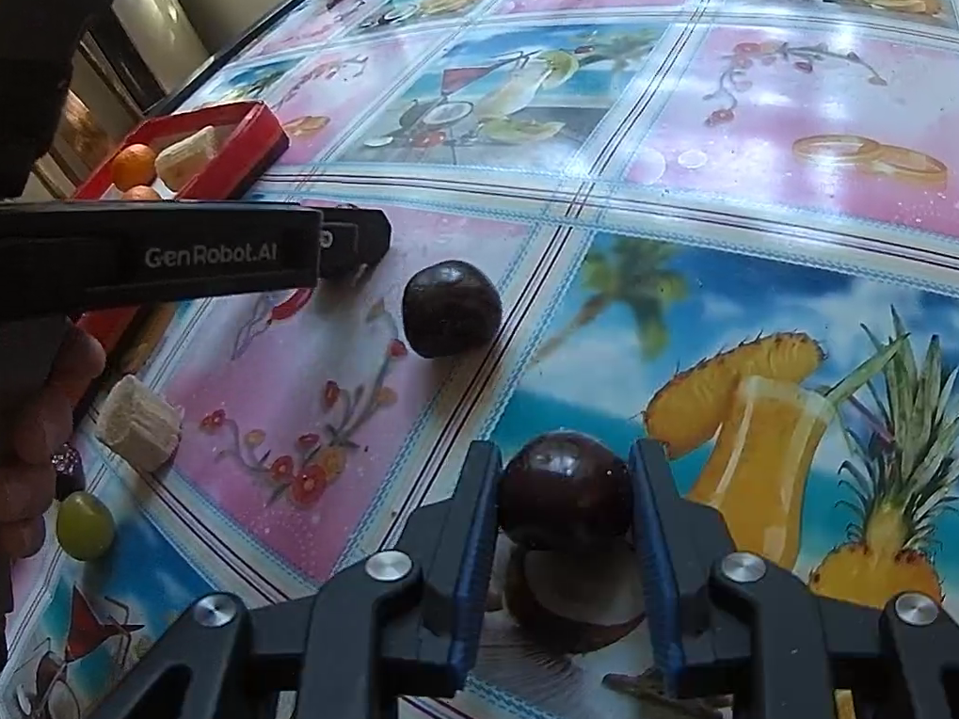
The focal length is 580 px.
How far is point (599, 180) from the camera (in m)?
0.19
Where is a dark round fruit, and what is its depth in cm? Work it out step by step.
Location: (450, 308)
Edge pixels: (403, 323), (498, 292)
Apparent span = √((498 − 403)² + (323 − 292)²) = 100 px
Physical span ≈ 2.7 cm
Depth = focal length × physical span ÷ apparent span = 580 × 2.7 ÷ 100 = 15.7 cm
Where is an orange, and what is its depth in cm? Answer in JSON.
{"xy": [135, 159], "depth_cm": 30.5}
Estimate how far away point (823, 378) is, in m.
0.13
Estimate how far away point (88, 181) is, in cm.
31.8
